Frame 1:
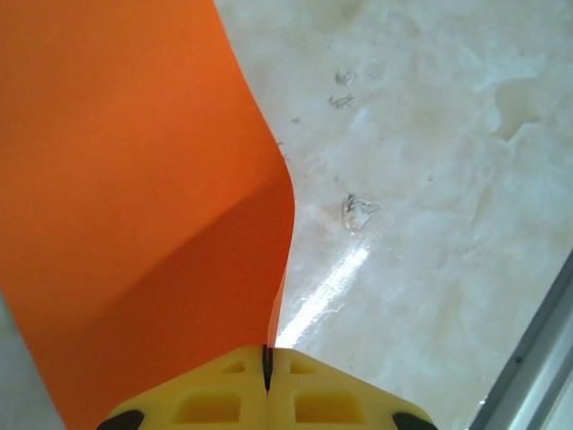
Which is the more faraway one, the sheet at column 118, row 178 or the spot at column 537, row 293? spot at column 537, row 293
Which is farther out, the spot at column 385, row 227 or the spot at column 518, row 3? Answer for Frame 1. spot at column 518, row 3
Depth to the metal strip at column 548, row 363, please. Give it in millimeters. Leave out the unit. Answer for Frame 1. 197
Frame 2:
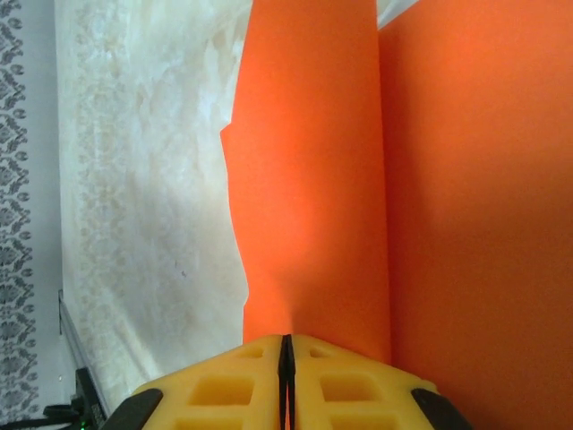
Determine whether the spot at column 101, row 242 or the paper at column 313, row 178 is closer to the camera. paper at column 313, row 178
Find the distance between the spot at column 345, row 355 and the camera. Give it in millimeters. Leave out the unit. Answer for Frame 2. 76
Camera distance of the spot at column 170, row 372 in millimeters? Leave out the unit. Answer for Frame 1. 125
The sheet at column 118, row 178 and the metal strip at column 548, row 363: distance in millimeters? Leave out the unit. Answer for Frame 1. 210
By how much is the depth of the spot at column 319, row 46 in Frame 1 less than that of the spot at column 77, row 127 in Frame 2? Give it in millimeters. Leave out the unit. 202
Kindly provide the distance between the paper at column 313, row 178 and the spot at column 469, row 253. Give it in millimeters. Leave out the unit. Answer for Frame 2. 36
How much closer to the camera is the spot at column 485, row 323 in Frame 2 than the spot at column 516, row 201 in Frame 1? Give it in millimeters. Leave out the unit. 140
